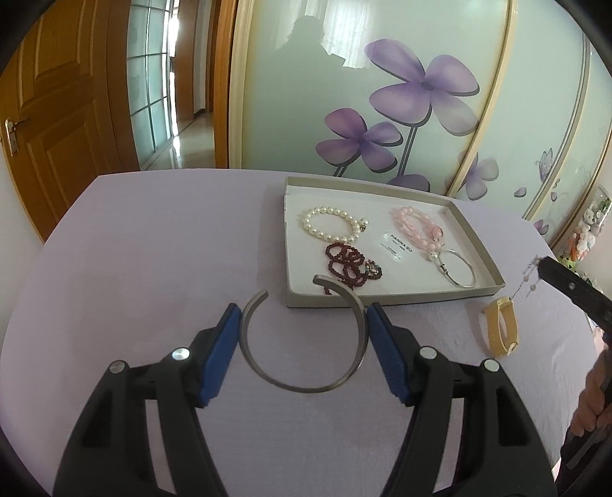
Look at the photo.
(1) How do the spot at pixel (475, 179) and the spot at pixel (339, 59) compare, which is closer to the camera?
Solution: spot at pixel (339, 59)
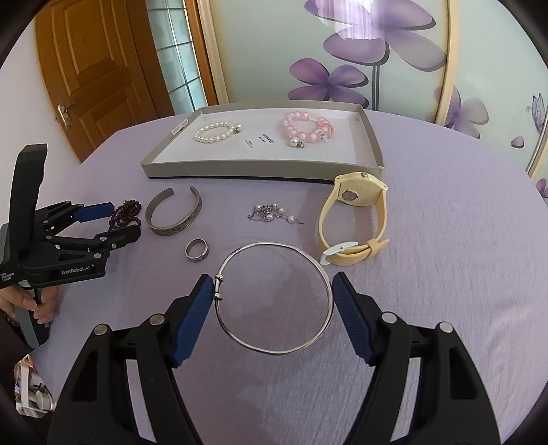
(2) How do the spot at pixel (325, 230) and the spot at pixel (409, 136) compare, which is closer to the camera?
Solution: spot at pixel (325, 230)
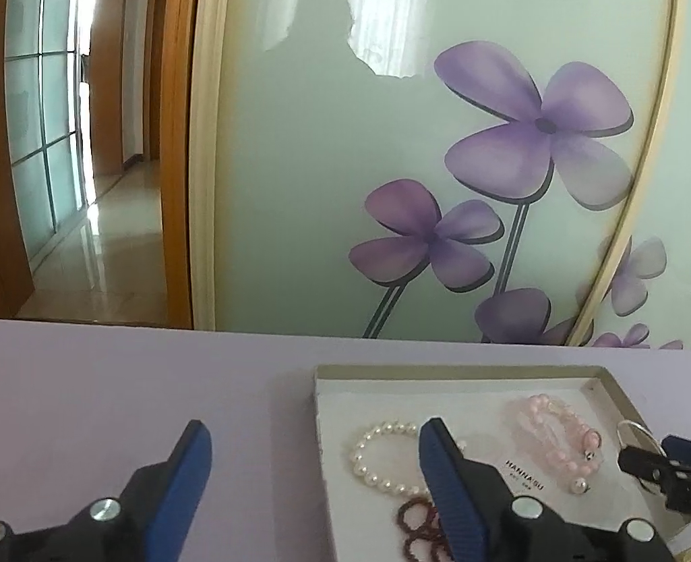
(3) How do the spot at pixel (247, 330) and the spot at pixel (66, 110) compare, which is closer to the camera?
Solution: spot at pixel (247, 330)
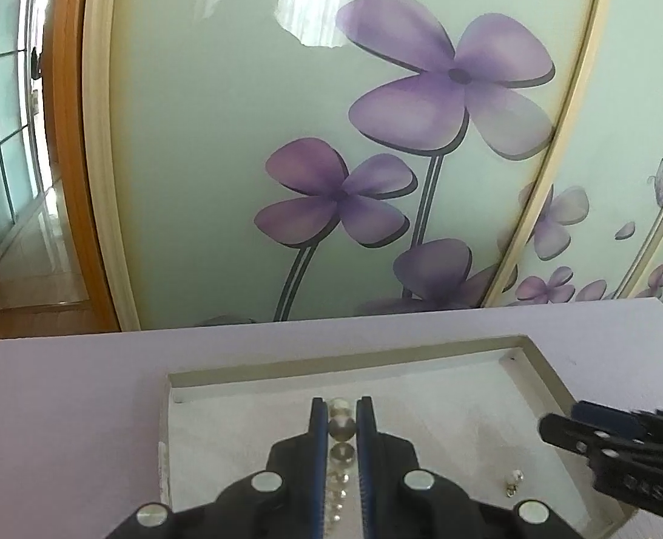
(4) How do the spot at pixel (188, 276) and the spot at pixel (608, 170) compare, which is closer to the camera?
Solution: spot at pixel (188, 276)
